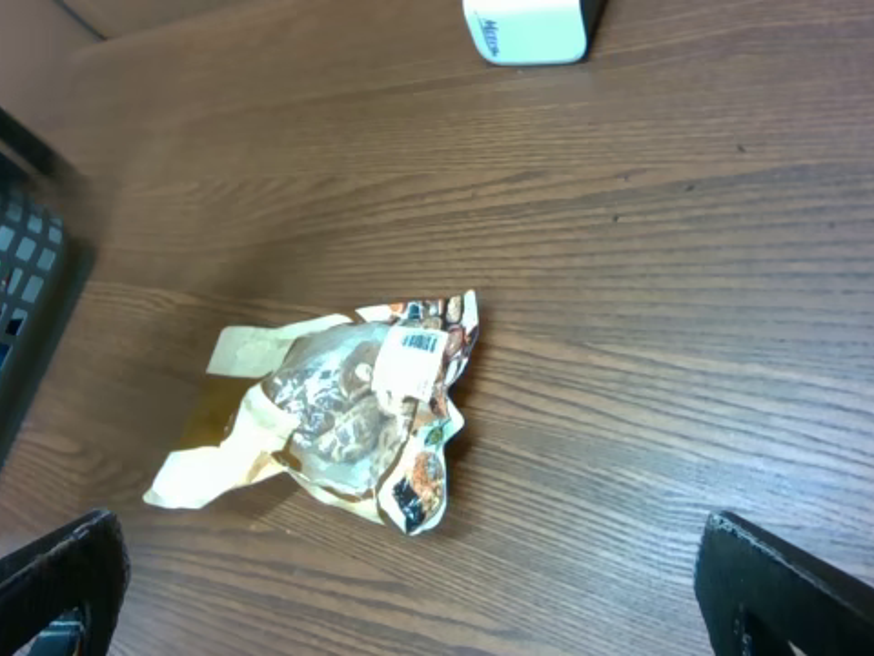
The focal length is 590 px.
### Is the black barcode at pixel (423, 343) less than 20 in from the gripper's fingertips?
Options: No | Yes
Yes

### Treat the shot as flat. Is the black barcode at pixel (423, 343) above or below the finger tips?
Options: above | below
above

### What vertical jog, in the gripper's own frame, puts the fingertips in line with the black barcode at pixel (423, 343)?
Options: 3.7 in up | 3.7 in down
3.7 in down

